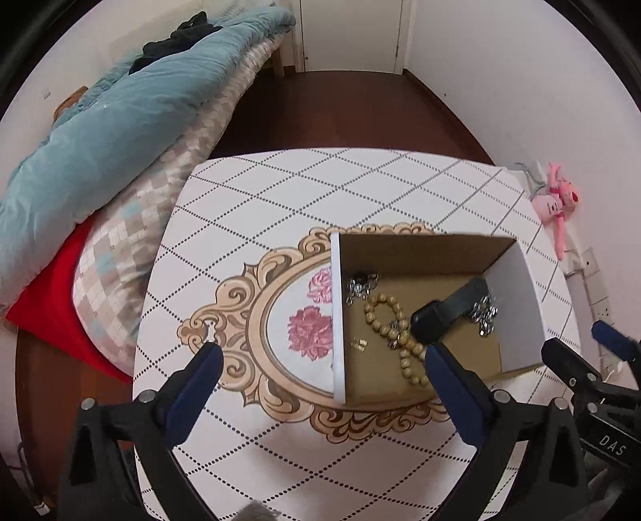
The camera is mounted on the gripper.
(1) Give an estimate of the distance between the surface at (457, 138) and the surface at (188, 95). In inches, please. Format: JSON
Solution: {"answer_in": 54.4}
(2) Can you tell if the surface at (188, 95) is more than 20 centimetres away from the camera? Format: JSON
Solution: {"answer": true}
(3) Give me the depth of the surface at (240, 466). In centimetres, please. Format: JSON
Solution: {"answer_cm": 15.8}
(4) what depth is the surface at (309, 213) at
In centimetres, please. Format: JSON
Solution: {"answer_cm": 27.5}
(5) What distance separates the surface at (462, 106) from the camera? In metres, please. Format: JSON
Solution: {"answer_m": 0.993}
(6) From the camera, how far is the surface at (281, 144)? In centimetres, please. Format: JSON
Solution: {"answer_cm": 104.6}
